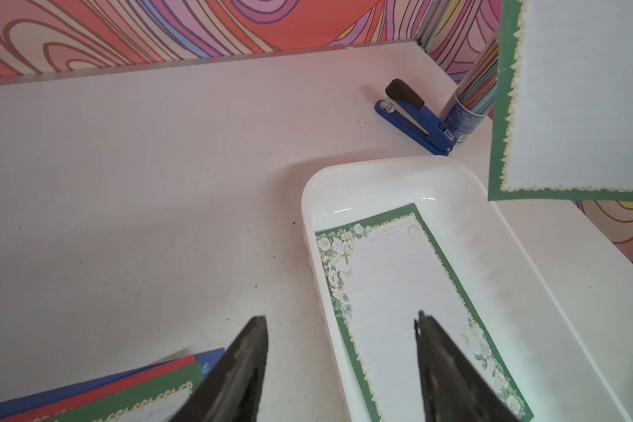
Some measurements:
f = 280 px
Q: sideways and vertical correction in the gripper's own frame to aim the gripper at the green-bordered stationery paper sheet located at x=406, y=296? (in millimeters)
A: Move the gripper 77 millimeters to the right and 180 millimeters down.
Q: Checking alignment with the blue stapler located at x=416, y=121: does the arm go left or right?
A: For the blue stapler located at x=416, y=121, it's right.
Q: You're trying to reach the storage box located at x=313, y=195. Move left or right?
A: I'd say left.
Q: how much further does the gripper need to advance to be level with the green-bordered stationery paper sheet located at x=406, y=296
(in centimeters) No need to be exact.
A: 17 centimeters along the approach axis.
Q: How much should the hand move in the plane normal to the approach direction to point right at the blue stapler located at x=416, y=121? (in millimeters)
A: To center the blue stapler located at x=416, y=121 on the tool axis, the gripper moves 136 millimeters to the right and 63 millimeters down.
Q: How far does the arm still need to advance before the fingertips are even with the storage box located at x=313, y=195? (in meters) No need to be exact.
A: Roughly 0.20 meters.
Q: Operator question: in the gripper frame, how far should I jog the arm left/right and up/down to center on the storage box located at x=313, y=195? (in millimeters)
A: To line the gripper up with the storage box located at x=313, y=195 in its own frame, it should move 28 millimeters to the left and 69 millimeters down.
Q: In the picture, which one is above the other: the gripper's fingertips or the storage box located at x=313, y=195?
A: The storage box located at x=313, y=195 appears above the gripper's fingertips in the picture.
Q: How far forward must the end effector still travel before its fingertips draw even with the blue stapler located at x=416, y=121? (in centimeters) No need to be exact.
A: Around 42 centimeters forward.
